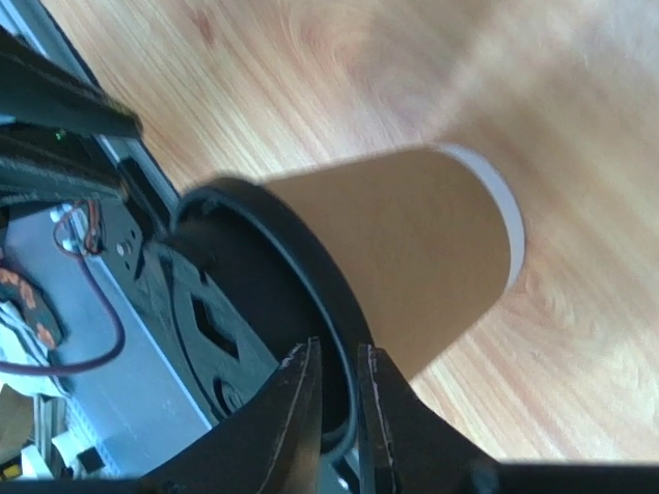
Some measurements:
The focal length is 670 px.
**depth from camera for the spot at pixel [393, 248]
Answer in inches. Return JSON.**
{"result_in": 7.2}

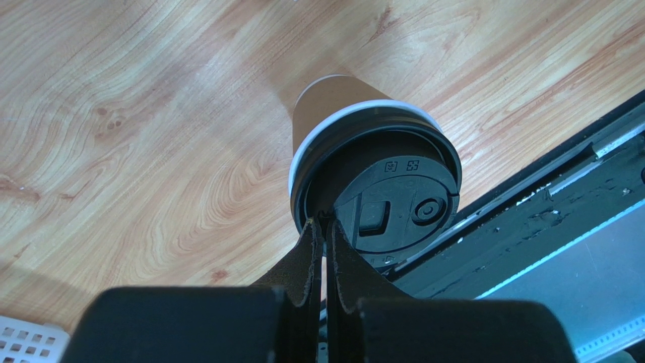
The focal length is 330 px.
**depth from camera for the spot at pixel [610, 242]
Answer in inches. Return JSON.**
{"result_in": 16.5}

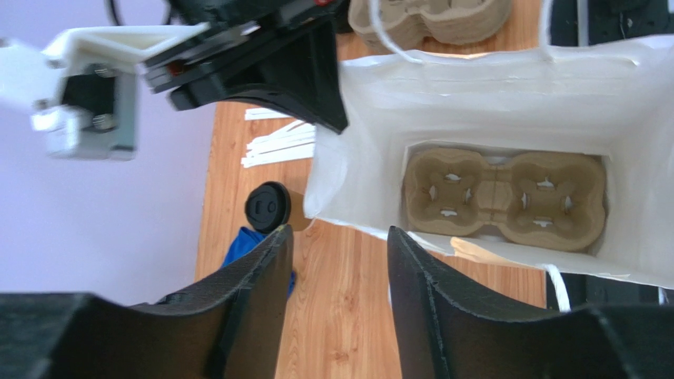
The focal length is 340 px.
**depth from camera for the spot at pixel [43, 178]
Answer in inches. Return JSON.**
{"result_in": 22.2}

